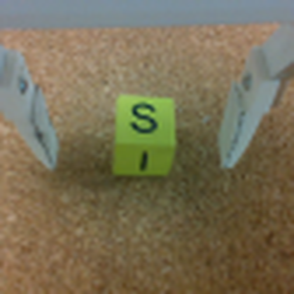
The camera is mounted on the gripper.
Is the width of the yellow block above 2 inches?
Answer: no
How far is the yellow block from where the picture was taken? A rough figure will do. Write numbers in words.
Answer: eight inches
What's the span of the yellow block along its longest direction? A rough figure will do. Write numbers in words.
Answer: two inches
